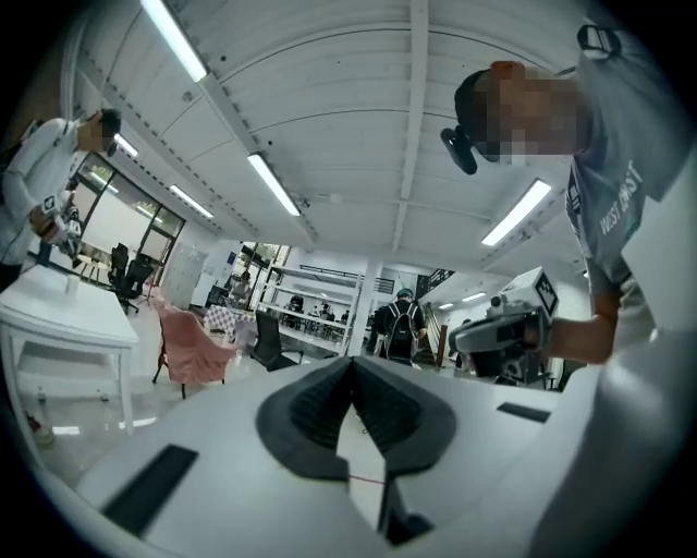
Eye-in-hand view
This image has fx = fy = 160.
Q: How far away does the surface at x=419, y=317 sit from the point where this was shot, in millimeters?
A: Its depth is about 1616 millimeters.
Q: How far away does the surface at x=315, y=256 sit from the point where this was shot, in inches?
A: About 201.5 inches from the camera.
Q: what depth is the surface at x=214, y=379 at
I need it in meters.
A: Around 1.001 meters.
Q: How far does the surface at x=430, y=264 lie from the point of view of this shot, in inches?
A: I'd say 123.3 inches.
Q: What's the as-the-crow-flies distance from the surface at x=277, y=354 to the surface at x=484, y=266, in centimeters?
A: Somewhere around 382.0 centimeters.
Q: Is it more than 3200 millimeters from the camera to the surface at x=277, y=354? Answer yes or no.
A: No.
